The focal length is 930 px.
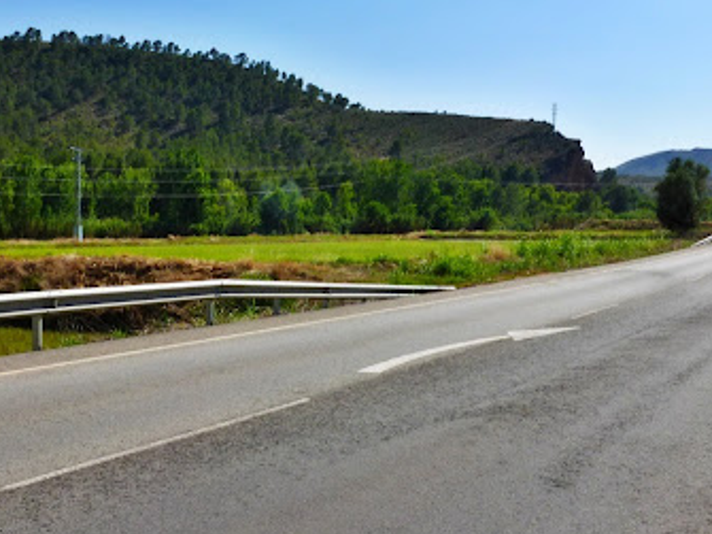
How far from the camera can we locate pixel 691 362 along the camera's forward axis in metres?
12.3

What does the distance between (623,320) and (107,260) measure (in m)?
18.0

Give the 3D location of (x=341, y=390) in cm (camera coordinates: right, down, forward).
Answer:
(-16, 128, 972)

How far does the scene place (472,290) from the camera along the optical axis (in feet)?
82.6

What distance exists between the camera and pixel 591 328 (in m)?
15.9

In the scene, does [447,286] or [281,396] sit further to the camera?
[447,286]

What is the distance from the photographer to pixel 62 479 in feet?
20.0

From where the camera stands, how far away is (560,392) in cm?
989

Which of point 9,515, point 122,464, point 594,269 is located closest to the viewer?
point 9,515

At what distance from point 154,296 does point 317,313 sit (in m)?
3.68

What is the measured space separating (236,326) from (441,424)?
27.2 feet

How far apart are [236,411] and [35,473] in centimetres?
252

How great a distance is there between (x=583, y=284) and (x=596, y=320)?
10.6 meters

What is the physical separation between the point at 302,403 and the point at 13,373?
147 inches

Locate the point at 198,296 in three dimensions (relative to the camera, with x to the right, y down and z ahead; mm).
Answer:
(-2773, 527, 16279)

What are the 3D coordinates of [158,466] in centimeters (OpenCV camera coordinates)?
(-139, 141, 650)

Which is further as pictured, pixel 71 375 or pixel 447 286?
pixel 447 286

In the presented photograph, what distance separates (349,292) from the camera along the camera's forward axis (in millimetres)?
20998

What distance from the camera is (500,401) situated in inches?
368

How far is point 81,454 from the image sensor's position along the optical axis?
6.79 metres

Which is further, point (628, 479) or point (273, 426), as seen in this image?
point (273, 426)

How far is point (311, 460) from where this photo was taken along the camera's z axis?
6810mm

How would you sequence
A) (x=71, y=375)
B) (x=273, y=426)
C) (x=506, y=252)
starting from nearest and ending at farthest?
(x=273, y=426) → (x=71, y=375) → (x=506, y=252)
